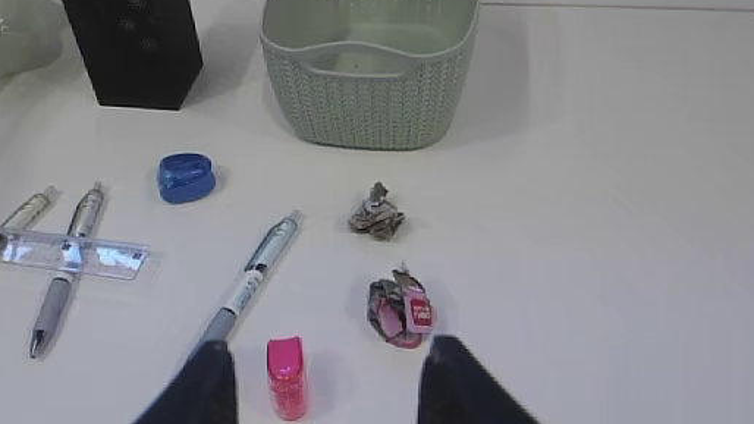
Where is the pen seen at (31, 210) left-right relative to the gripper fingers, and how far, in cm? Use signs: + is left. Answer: 20.0
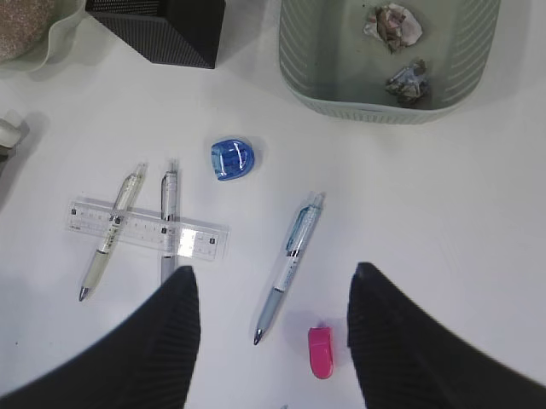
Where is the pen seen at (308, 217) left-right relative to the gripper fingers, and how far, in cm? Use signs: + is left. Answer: -3.9
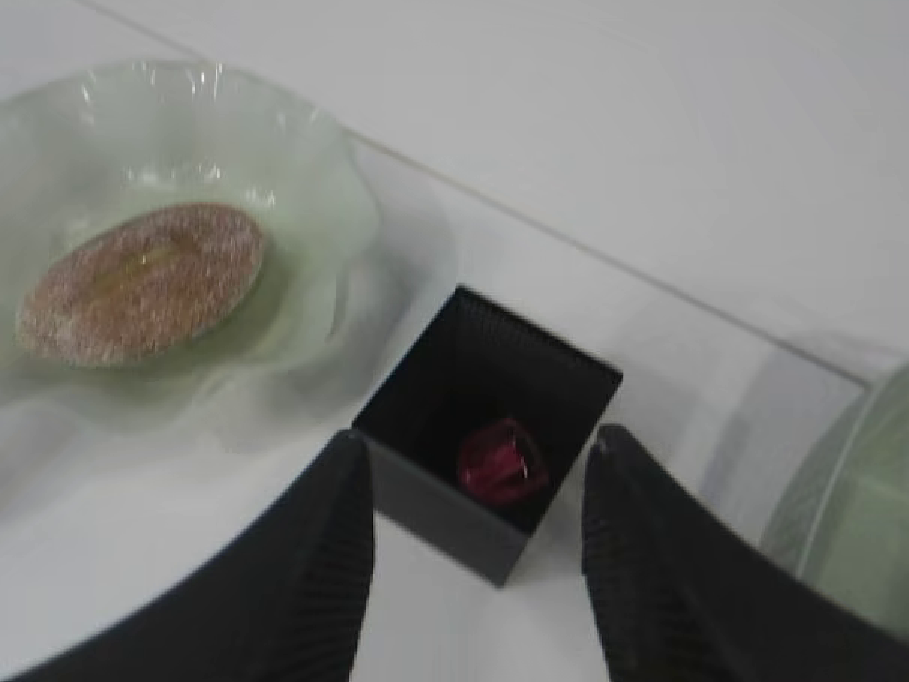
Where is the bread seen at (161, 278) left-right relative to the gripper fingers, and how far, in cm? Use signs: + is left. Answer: 13.5
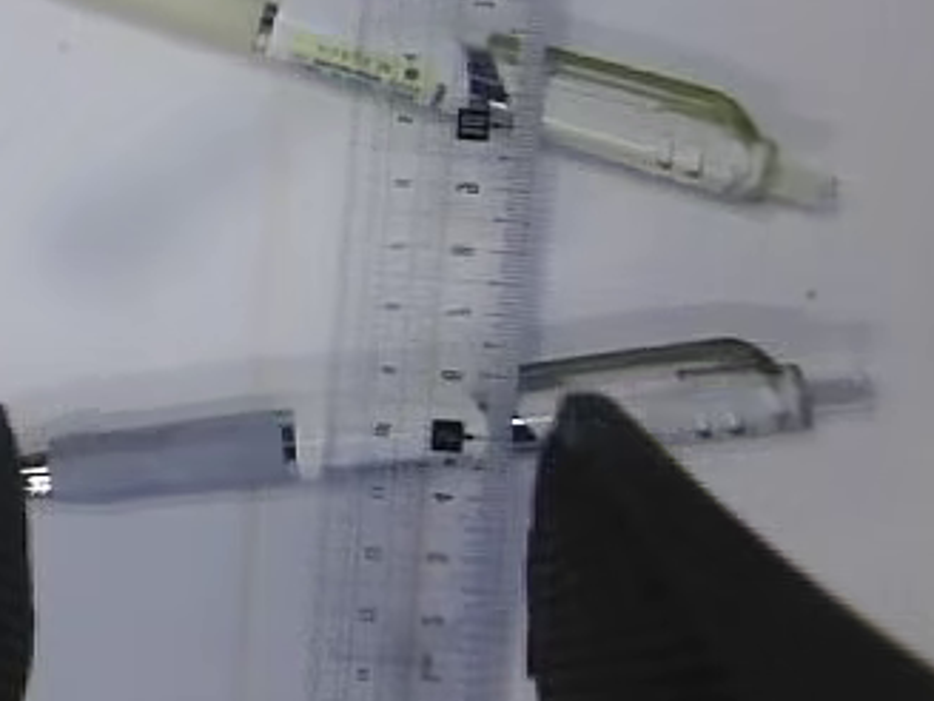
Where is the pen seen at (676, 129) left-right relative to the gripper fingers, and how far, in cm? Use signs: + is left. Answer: -6.7
